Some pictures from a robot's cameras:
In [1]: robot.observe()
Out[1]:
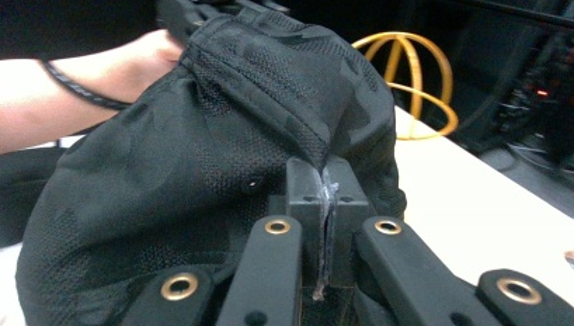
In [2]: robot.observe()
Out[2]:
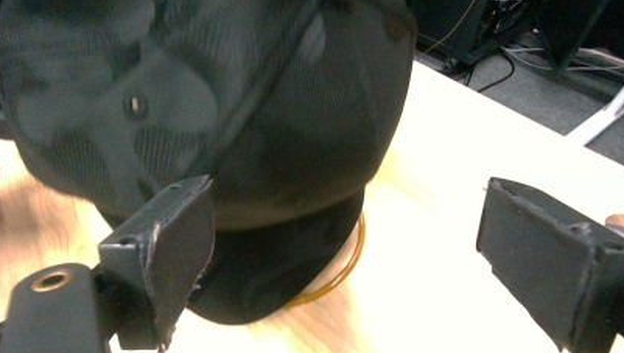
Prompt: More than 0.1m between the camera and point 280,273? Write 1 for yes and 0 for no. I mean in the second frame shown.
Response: 1

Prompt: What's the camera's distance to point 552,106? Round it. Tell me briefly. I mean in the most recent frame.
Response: The camera depth at point 552,106 is 1.48m.

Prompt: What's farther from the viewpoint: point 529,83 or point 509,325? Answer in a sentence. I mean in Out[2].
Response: Checking point 529,83 against point 509,325, the farther from the camera turns out to be point 529,83.

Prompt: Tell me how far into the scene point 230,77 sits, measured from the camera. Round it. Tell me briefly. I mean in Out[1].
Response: The camera sees point 230,77 at a depth of 0.12m.

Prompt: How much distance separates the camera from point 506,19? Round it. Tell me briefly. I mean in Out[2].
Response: The estimated depth of point 506,19 from the camera is 1.64m.

